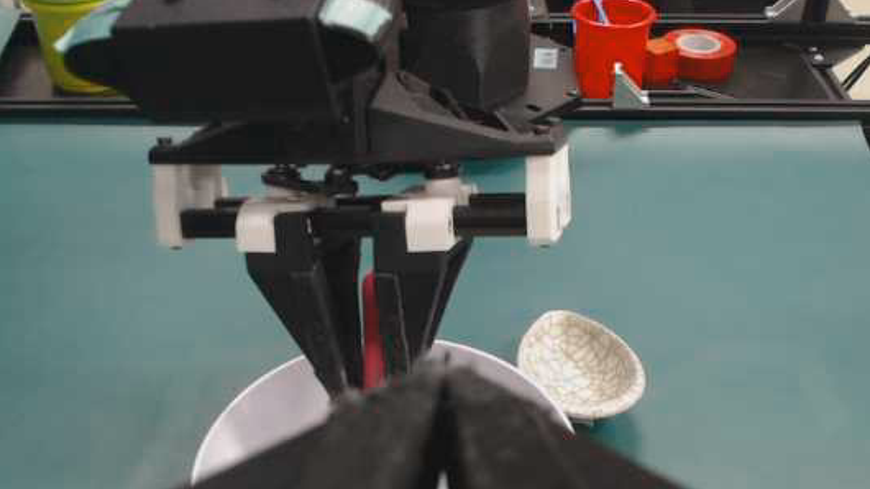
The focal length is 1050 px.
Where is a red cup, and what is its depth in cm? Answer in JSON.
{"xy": [611, 40], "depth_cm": 73.1}
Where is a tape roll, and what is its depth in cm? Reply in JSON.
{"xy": [701, 51], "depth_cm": 76.9}
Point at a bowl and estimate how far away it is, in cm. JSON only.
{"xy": [251, 427], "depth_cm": 44.3}
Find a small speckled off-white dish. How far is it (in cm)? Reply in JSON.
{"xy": [585, 363], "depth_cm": 50.8}
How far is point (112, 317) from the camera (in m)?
0.55
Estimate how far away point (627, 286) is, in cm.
57.7
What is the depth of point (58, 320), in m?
0.55
